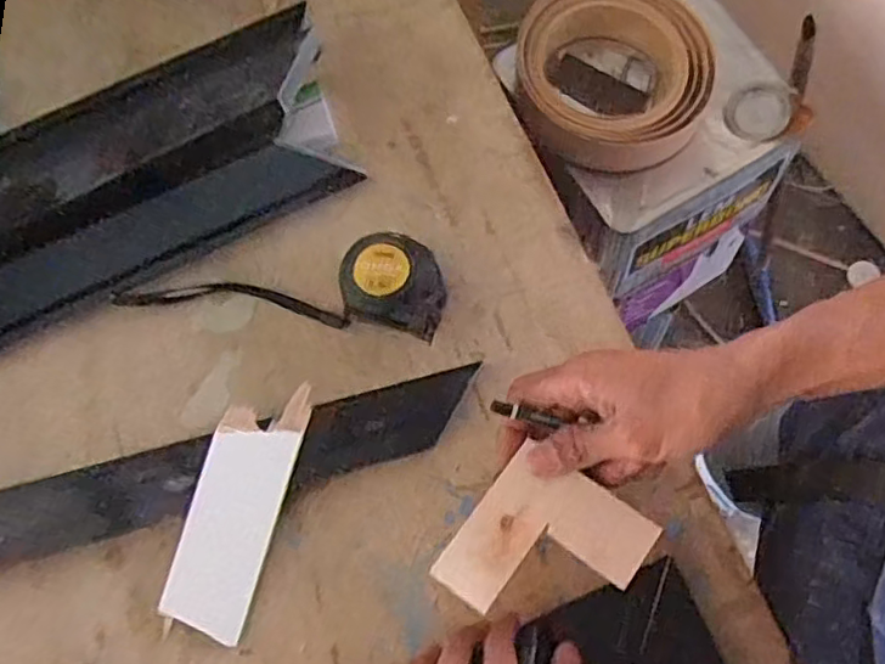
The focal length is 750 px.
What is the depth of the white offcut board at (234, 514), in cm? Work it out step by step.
Opposite edges: (306, 383), (223, 647)
Actual span ≈ 16.3 cm
Span in pixels = √((306 − 223)² + (647 − 383)²) = 277 px
Distance from the camera = focal length × actual span / span in pixels = 750 × 16.3 / 277 = 44.1 cm
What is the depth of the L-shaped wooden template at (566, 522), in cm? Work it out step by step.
Opposite edges: (584, 474), (480, 615)
Actual span ≈ 9.4 cm
Span in pixels = √((584 − 480)² + (615 − 474)²) = 175 px
Distance from the camera = focal length × actual span / span in pixels = 750 × 9.4 / 175 = 40.3 cm
